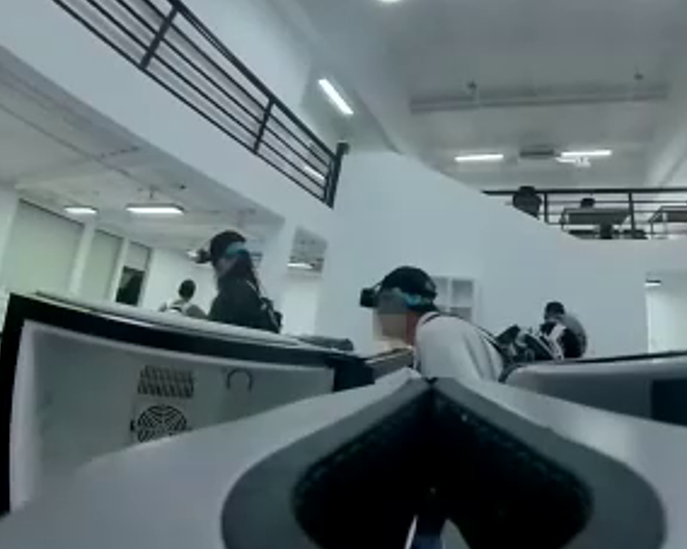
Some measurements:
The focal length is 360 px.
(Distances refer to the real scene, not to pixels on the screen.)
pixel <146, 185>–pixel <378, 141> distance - 4.46m
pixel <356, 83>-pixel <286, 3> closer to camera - pixel <286, 3>
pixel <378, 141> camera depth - 7.05m
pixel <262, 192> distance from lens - 4.05m
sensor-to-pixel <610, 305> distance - 3.34m
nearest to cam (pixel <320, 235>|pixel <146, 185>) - pixel <146, 185>
